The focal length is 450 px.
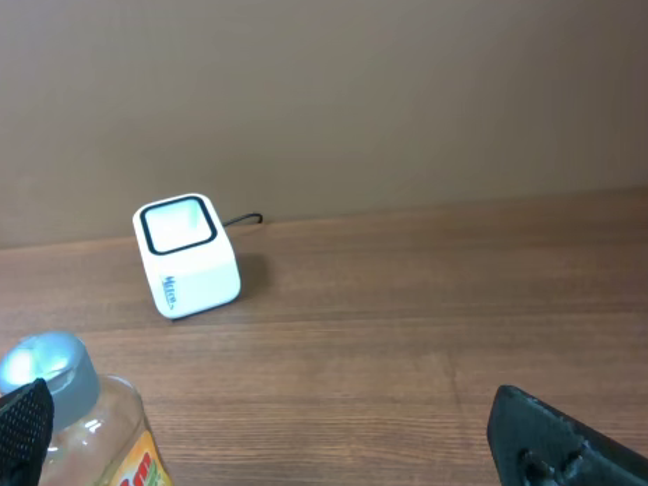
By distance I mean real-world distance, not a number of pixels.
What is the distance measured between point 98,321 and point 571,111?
587 mm

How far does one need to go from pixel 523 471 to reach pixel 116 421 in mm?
146

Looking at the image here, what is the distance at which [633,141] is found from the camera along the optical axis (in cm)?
58.0

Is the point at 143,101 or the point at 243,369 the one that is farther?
the point at 143,101

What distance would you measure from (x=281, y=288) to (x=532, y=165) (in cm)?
35.5

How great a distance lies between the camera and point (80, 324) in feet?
1.481

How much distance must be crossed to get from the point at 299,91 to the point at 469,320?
1.075ft

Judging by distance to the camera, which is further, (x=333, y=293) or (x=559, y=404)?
(x=333, y=293)

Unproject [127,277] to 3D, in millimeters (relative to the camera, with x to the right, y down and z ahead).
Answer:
(-243, 42, 535)

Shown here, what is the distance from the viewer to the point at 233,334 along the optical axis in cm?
41.8

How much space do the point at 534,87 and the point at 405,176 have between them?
17.4cm

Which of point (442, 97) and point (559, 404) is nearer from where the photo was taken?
point (559, 404)

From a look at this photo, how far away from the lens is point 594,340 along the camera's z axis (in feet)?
1.220

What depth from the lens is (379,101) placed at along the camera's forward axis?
21.87 inches

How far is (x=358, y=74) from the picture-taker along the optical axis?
0.541 meters

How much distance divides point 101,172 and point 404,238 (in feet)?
1.365

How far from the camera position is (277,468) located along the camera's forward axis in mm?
289

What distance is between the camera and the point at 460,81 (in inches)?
21.50

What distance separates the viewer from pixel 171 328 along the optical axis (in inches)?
17.06

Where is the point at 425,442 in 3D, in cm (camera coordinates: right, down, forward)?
(6.4, 12.8, 30.0)

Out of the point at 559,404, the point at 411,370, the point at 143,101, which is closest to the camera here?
the point at 559,404

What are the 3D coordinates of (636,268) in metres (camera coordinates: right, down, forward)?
(0.287, 0.024, 0.454)

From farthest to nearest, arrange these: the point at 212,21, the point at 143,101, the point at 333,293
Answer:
the point at 143,101, the point at 212,21, the point at 333,293
